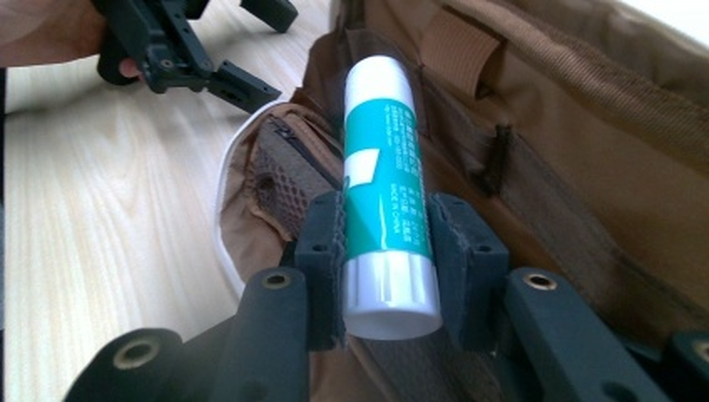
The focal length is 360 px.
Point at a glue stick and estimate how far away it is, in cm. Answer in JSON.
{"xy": [390, 285], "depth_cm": 8.4}
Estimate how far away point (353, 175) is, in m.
0.115
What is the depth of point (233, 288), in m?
0.181
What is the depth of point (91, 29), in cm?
25.0
